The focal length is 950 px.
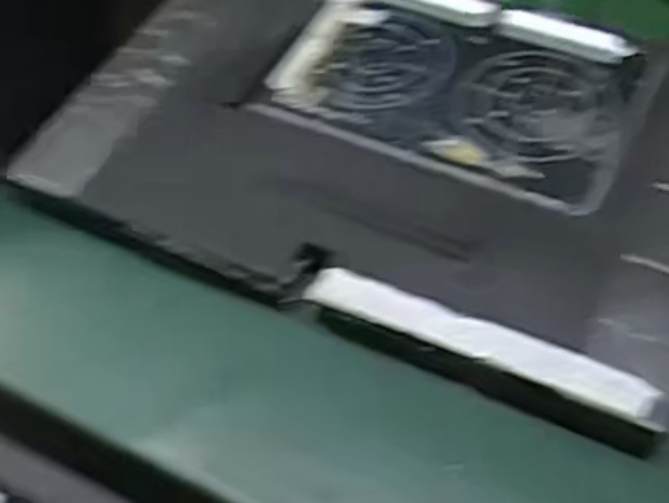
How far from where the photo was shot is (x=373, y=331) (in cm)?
48.5

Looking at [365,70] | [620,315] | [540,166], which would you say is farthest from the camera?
[365,70]

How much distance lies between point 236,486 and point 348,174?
0.176 meters

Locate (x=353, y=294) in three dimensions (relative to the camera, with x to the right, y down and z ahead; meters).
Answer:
(0.009, 0.022, 0.482)

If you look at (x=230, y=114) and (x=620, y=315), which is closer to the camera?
(x=620, y=315)

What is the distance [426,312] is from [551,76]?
17.6 centimetres

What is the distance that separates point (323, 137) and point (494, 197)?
0.104m

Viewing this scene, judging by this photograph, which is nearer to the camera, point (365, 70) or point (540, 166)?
point (540, 166)

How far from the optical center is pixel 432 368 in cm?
47.0

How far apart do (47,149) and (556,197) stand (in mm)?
295

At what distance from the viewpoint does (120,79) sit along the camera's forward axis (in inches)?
23.19

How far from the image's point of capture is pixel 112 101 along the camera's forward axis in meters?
0.574

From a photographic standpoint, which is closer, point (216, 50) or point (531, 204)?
point (531, 204)

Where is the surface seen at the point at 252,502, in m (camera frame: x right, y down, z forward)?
(-0.038, 0.117, 0.446)

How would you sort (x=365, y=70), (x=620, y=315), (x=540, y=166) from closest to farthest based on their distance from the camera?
(x=620, y=315) → (x=540, y=166) → (x=365, y=70)

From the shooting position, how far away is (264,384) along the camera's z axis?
481mm

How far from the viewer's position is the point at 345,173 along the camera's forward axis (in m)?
0.519

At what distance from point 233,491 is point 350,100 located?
0.237m

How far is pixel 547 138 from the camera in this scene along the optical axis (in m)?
0.528

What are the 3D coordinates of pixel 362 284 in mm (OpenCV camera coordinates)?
(14, 17, 483)

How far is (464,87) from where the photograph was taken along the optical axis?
55.8cm

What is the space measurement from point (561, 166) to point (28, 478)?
1.032ft

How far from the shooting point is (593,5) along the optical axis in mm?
612
